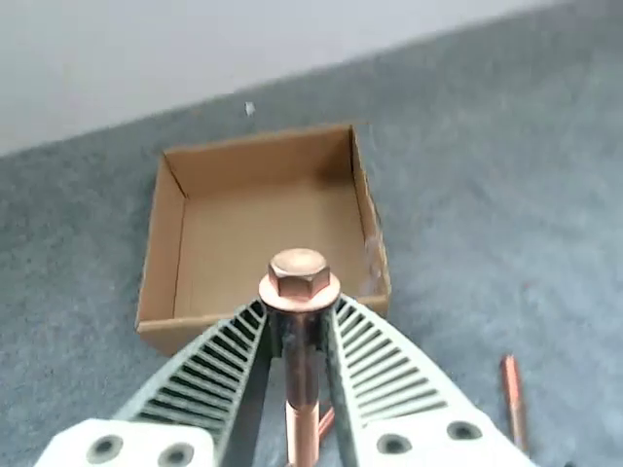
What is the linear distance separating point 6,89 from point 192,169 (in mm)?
198

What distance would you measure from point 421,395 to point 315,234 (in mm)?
262

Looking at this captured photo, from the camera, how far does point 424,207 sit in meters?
0.35

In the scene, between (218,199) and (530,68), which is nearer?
(218,199)

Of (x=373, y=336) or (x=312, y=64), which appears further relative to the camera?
(x=312, y=64)

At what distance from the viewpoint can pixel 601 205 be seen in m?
0.34

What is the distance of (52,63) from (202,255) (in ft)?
0.73

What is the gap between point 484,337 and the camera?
0.29m

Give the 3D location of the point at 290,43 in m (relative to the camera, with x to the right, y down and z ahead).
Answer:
(-0.020, -0.189, 0.434)

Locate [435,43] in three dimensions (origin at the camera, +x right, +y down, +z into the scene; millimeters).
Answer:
(131, -201, 464)

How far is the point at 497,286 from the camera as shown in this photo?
12.14 inches

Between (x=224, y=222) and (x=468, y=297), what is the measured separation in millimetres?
197

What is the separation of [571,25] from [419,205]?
0.944ft

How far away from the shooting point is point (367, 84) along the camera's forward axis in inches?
17.36

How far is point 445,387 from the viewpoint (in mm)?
87

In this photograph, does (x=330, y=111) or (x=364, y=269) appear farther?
(x=330, y=111)

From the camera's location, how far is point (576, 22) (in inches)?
18.10

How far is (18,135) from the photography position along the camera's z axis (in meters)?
0.43

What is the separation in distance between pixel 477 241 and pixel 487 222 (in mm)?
20

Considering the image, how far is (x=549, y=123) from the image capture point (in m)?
0.39

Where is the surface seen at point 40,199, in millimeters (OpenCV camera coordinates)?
(-248, -32, 403)

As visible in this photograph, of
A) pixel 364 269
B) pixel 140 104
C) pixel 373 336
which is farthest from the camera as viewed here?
pixel 140 104

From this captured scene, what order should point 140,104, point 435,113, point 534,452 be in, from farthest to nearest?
point 140,104 → point 435,113 → point 534,452
